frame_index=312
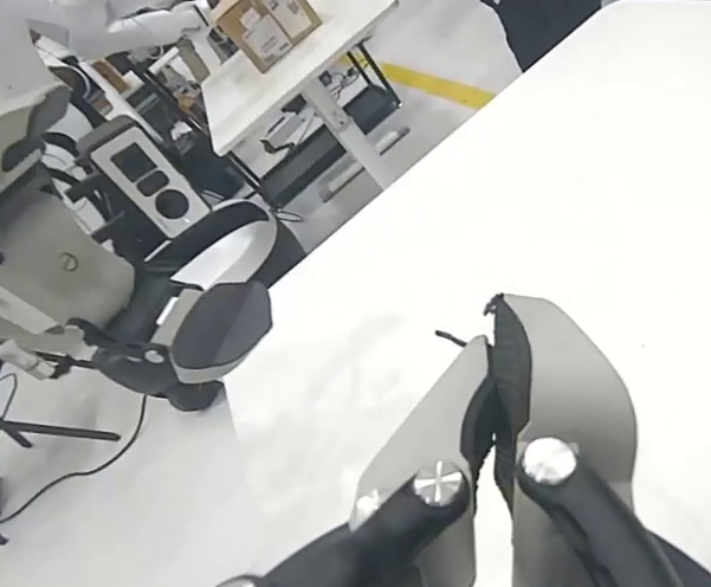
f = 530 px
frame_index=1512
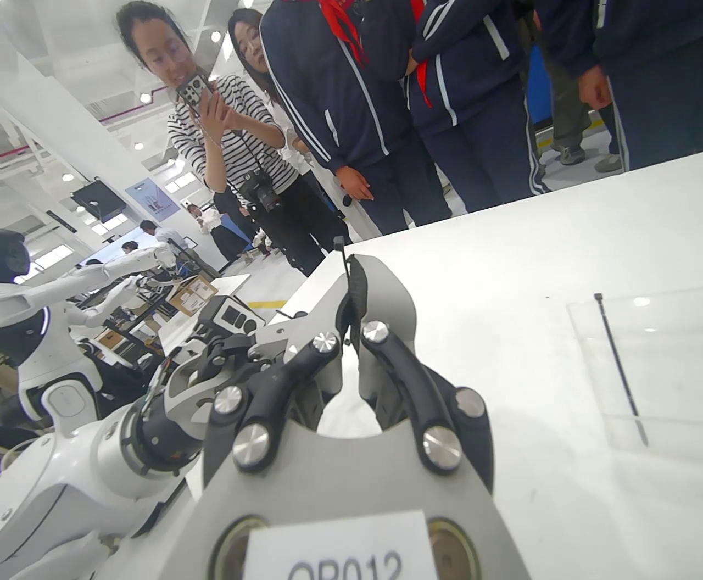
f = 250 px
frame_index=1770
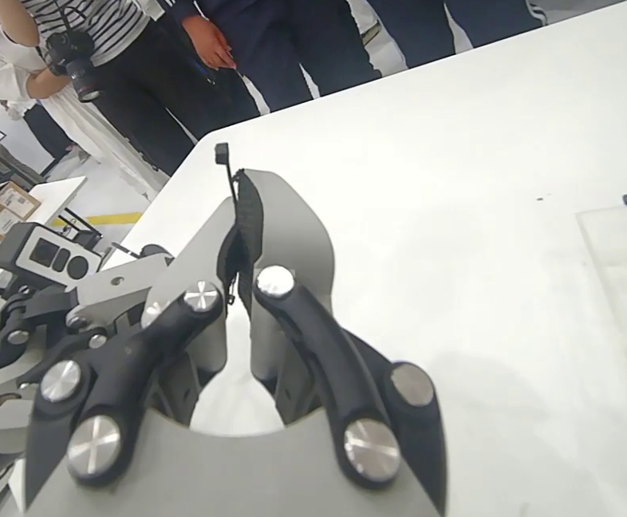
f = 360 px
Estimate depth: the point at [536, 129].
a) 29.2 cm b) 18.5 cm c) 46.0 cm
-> a)
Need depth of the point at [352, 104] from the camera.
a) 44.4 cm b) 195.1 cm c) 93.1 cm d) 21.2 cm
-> a)
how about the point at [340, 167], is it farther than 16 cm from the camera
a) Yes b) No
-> a)
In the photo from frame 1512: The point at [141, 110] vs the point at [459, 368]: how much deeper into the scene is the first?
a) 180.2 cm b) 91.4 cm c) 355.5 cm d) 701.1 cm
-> c)
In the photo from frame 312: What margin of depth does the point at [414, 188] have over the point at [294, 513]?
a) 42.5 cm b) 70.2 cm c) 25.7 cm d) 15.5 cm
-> d)
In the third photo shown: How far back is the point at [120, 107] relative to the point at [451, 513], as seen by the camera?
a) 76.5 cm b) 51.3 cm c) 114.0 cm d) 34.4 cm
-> a)
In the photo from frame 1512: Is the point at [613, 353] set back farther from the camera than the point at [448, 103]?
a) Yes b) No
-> b)
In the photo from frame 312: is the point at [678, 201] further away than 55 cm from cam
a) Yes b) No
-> b)
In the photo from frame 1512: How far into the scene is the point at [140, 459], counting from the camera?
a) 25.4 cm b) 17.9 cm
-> b)
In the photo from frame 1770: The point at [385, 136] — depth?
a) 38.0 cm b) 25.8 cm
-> a)
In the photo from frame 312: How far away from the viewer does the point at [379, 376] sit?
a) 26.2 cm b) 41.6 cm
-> b)
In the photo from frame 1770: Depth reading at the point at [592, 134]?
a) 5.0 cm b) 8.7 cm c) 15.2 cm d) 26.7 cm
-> d)
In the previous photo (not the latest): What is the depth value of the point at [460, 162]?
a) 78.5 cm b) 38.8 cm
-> a)
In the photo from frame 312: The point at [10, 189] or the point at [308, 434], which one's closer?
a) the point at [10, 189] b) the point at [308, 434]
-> a)
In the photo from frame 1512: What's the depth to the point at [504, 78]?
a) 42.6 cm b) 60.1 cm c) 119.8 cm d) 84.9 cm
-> b)
